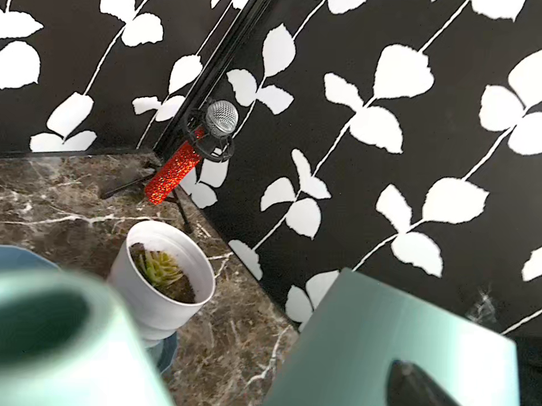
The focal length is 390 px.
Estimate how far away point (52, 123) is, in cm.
68.7
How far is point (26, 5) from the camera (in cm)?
51.1
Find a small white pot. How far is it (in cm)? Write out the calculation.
Position in the image: (158, 311)
Endpoints: (132, 227), (187, 320)
Apparent size = sqrt((187 - 132)^2 + (320 - 227)^2) = 108 px
Actual size ≈ 12.9 cm
Distance = focal length * actual size / apparent size = 390 * 12.9 / 108 = 46.6 cm
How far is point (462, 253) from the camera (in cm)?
68.8
